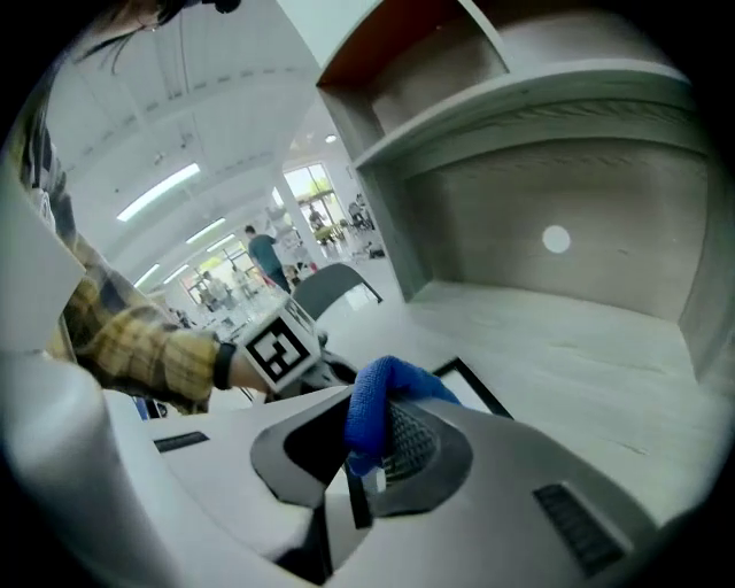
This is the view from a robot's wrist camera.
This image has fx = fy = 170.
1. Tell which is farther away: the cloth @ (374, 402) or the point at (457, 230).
point at (457, 230)
